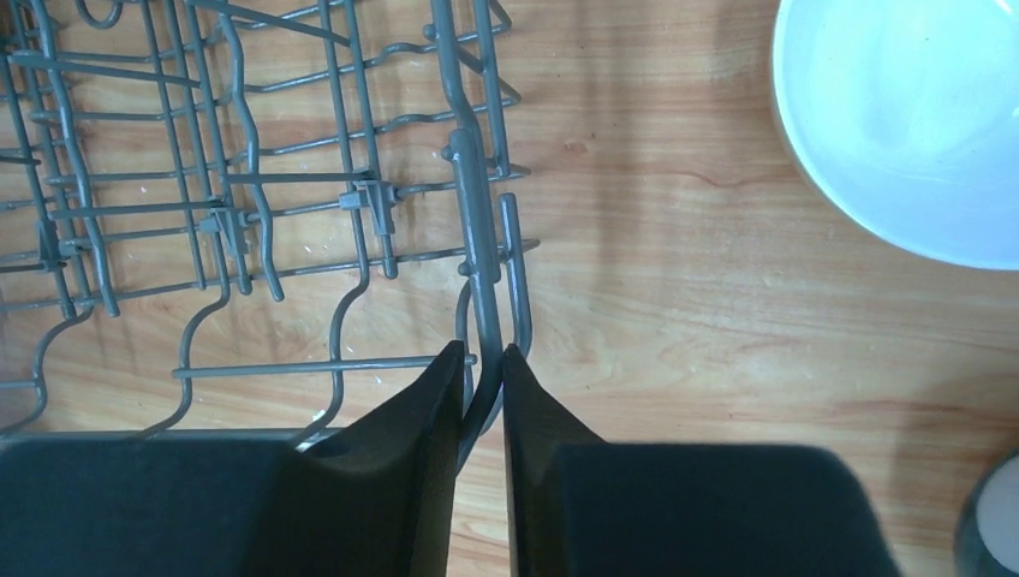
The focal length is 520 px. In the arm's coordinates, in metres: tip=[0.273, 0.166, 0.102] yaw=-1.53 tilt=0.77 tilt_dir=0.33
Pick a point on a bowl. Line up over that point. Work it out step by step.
Bowl: pixel (897, 69)
Where the gripper would land: (543, 304)
Offset right in the image ≈ 0.124 m
Offset up in the image ≈ 0.089 m
Image right, in the arm's axes = (cos(yaw), sin(yaw)) = (cos(-1.53), sin(-1.53)) = (0.041, -0.999)
Image up, in the arm's axes = (-sin(yaw), cos(yaw)) = (0.999, 0.041)
Move = offset right · image right + offset up · image up = 0.124 · (0.041, -0.999) + 0.089 · (0.999, 0.041) = (0.094, -0.120) m
New position = tip + move = (0.273, 0.166) + (0.094, -0.120) = (0.367, 0.046) m
Length of the move = √(0.094² + (-0.120)²) = 0.152 m
Lined up before moving (within 0.02 m)? 0.152 ≥ 0.02, so no
